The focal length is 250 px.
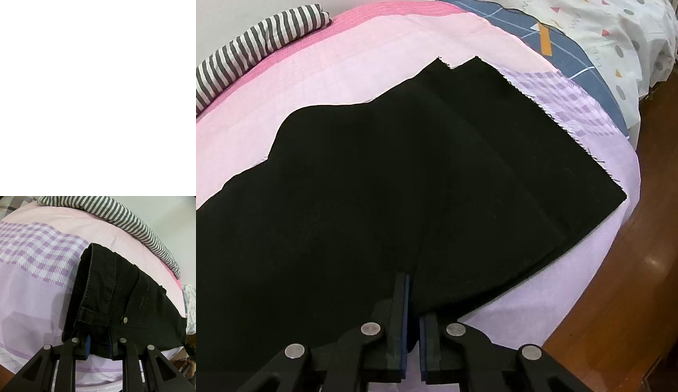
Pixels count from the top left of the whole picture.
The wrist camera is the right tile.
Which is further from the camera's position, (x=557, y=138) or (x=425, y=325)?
(x=557, y=138)

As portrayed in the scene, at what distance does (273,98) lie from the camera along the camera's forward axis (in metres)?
0.249

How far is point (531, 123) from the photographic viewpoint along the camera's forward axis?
0.598ft

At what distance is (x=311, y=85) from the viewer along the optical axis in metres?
0.249

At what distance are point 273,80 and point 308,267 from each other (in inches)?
12.26

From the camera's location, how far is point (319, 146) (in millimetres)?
164

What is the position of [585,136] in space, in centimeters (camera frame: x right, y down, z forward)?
(13.1, -5.4, 18.3)

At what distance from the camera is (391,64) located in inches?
9.88

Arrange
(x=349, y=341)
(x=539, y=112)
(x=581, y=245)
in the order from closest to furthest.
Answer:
1. (x=349, y=341)
2. (x=581, y=245)
3. (x=539, y=112)

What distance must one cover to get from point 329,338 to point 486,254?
10.0cm

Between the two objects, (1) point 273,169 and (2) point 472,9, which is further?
(2) point 472,9

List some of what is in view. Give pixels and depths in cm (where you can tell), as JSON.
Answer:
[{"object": "blue patterned cloth", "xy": [555, 39], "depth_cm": 34.6}, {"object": "pants", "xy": [376, 186], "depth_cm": 15.1}, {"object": "wooden floor", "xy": [634, 287]}]

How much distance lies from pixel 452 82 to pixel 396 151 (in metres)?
0.093

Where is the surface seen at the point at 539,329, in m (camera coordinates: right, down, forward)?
(0.061, 0.074, 0.117)

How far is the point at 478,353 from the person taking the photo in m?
0.063

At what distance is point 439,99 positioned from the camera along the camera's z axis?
18.8 cm

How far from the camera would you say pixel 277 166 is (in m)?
0.160

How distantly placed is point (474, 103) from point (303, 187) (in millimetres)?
146
